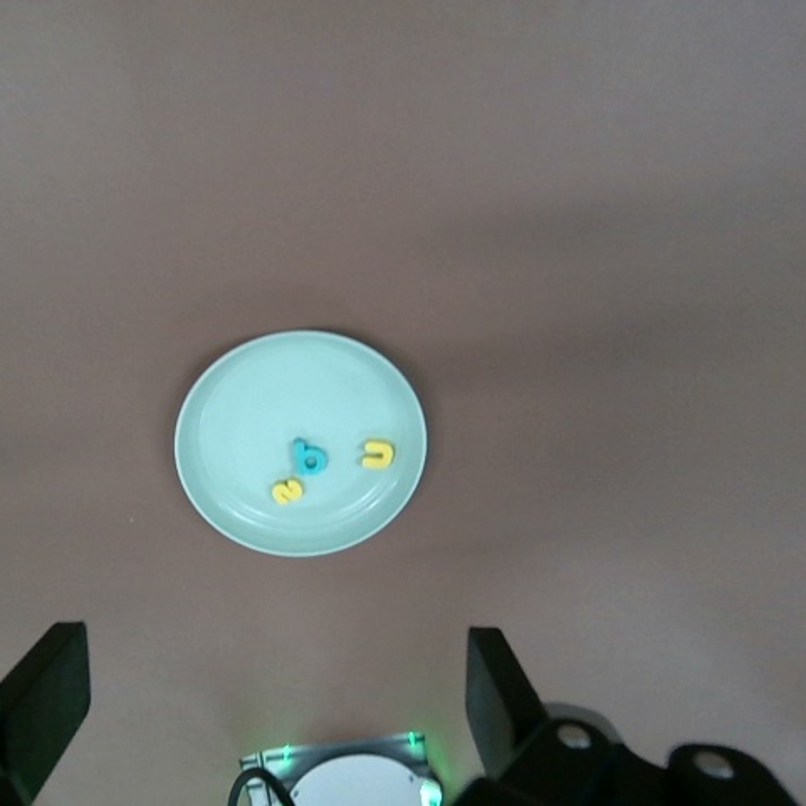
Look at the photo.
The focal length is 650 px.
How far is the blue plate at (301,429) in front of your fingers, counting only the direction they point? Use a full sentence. Projected onto the approach axis, the distance from the fingertips to the blue plate at (301,429) comes to 36.8 cm.
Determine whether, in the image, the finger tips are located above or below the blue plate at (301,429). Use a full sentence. The finger tips appear below the blue plate at (301,429) in the image.
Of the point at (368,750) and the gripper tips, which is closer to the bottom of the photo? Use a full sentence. The point at (368,750) is nearer the bottom of the photo than the gripper tips.
